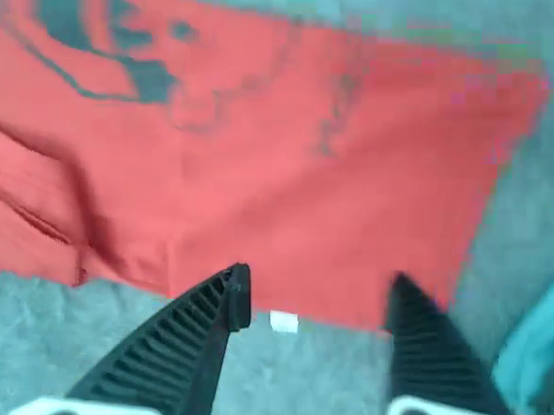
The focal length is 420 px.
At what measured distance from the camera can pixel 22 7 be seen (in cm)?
20.0

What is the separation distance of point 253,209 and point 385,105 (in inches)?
3.33

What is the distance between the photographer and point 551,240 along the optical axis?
0.727 ft

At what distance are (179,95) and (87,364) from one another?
0.17 meters

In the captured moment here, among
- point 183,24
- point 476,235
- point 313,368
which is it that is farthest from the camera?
point 313,368

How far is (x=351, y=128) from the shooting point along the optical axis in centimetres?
21.0

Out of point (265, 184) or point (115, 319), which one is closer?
point (265, 184)

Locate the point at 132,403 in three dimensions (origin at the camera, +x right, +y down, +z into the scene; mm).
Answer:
(-27, 36, 78)

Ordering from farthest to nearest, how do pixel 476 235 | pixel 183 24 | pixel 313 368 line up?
pixel 313 368
pixel 476 235
pixel 183 24

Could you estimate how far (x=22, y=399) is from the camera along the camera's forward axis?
0.26 metres

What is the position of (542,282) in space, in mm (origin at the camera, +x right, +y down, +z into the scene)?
(144, 41, 228)

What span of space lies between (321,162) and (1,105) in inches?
6.38

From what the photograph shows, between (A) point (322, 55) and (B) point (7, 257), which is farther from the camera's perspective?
(B) point (7, 257)

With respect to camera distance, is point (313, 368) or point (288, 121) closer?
point (288, 121)

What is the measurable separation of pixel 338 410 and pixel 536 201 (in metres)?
0.16

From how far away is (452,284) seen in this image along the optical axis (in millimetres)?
231

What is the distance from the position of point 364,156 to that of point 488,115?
62mm

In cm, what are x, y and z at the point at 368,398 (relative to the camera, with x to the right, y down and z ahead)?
(5.5, 11.5, 25.4)

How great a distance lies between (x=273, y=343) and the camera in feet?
0.81

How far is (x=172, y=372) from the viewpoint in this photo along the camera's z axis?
3.45 inches

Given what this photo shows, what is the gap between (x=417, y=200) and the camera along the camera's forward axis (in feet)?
0.72

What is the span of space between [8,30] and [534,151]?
0.26 metres

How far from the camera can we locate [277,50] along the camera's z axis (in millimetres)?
201
